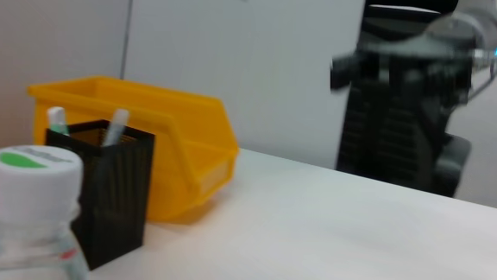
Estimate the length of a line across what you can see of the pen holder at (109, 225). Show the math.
True span ~ 12.7 cm
Edges: (94, 121), (133, 249)
Span in the image = sqrt((133 - 94)**2 + (249 - 121)**2) = 134 px
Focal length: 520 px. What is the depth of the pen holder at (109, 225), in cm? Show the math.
Distance = focal length * true span / span in the image = 520 * 12.7 / 134 = 49.3 cm
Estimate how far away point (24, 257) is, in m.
0.18
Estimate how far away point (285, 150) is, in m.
0.90
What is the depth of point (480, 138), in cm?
239.0
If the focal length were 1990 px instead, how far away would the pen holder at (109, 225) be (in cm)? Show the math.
Distance = focal length * true span / span in the image = 1990 * 12.7 / 134 = 188.6 cm
